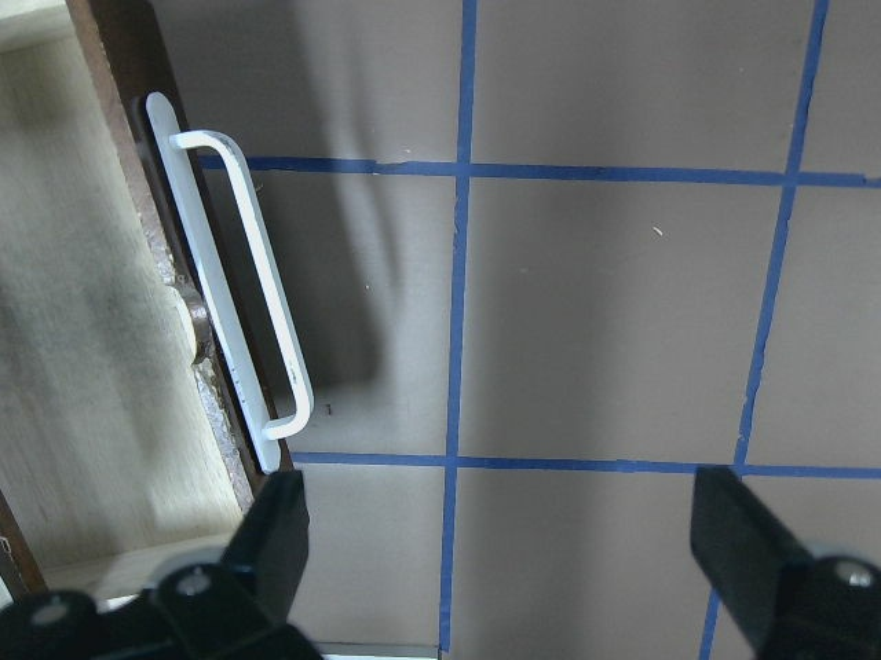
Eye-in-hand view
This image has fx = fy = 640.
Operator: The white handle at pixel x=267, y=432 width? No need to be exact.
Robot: 4 cm.
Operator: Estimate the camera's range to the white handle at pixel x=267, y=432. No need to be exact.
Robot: 35 cm.
